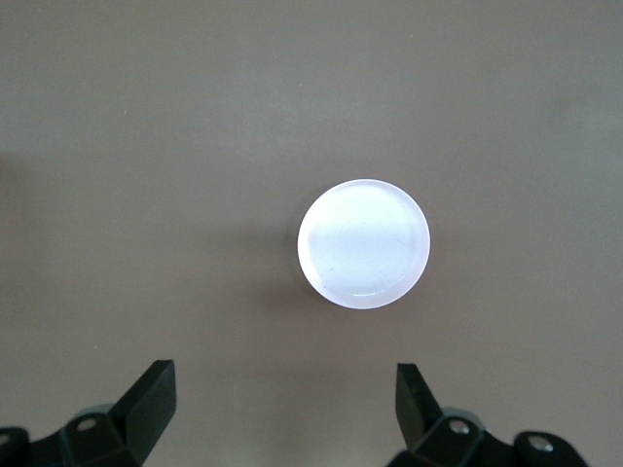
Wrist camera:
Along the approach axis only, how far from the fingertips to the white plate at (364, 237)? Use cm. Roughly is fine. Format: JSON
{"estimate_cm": 38}
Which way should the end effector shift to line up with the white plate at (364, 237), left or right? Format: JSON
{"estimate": "right"}
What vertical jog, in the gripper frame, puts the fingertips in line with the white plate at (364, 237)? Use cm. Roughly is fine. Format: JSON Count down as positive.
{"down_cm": -1}
